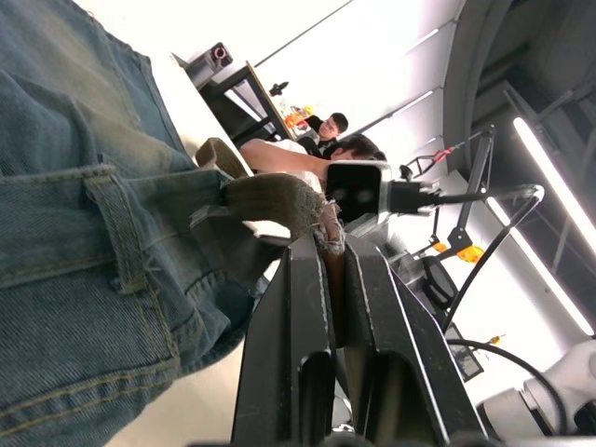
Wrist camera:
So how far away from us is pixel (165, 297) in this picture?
about 18.6 cm
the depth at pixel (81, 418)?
about 14.8 cm
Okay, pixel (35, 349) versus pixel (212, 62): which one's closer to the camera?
pixel (35, 349)
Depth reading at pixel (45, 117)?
about 22.2 cm
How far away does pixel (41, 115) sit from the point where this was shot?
about 22.0 cm
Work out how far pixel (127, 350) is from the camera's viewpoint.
about 16.8 cm
